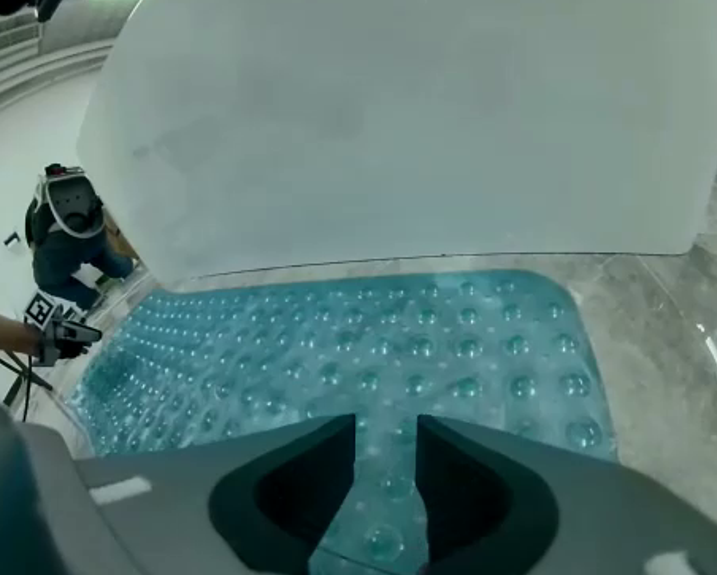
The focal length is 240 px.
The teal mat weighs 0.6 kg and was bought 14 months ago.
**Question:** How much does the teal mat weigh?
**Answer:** The teal mat weighs 0.6 kg.

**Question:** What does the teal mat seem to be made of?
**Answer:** It seems to be made of see-through plastic.

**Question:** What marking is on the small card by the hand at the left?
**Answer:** A black and white square pattern

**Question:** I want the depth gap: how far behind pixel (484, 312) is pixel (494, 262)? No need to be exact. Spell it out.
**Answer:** Fifty-nine millimetres

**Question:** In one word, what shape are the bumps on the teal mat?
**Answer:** Round

